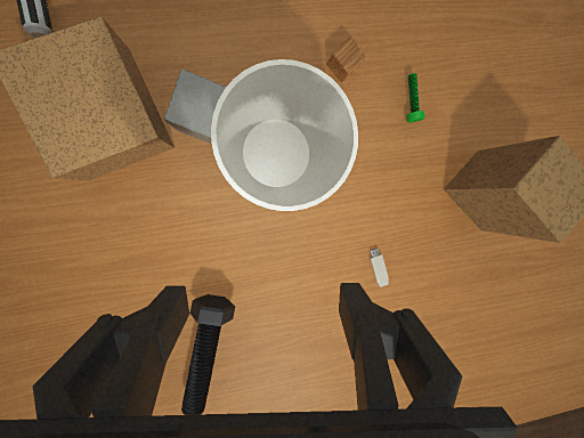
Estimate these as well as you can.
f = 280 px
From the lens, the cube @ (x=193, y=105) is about 0.20 meters away.
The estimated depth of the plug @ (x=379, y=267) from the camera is 0.27 meters.
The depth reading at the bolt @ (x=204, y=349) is 0.23 meters.
